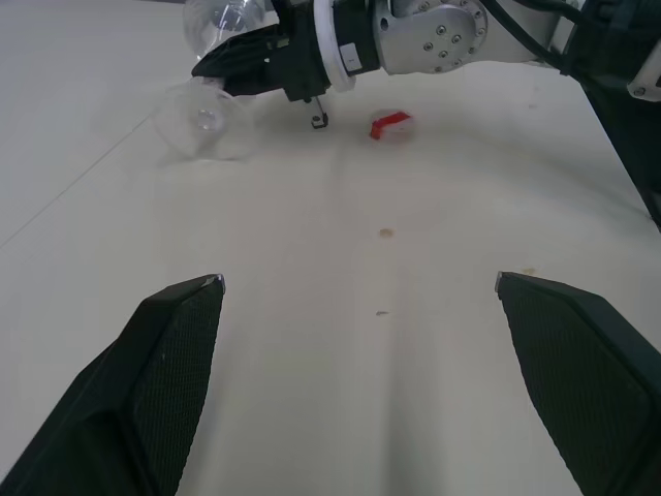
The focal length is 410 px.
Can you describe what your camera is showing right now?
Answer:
My dark gripper fingers frame a mostly bare white surface, with another robot arm, some clear rounded objects and a small clear item with a red strip near the top.
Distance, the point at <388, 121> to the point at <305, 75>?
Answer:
Approximately 10.3 centimetres.
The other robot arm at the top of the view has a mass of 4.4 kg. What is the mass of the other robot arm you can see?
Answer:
The other robot arm has a mass of 4.4 kg.
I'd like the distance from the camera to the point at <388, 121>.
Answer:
Close to 36.2 centimetres.
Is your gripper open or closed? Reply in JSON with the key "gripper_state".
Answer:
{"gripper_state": "open"}
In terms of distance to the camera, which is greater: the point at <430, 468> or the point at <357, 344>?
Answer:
The point at <357, 344> is the more distant one.
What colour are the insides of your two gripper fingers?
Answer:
Black or very dark green
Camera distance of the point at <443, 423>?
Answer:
Around 18.4 centimetres.
